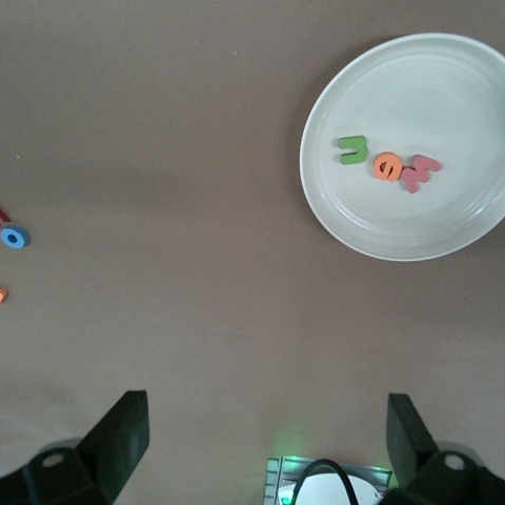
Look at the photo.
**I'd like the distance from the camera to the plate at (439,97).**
0.336 m

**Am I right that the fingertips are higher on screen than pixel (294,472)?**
yes

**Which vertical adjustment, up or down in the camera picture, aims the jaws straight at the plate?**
up

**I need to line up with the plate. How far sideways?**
right 0.129 m

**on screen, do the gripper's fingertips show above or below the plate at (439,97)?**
below

